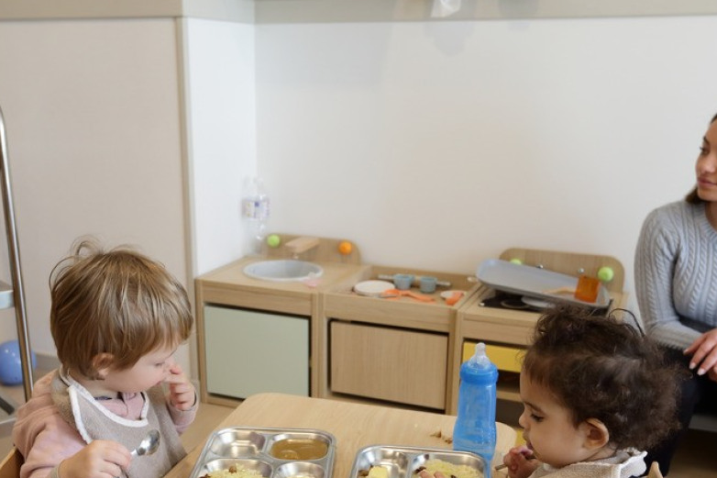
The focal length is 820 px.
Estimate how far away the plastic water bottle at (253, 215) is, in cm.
291.0
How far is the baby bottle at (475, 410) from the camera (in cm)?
129.4
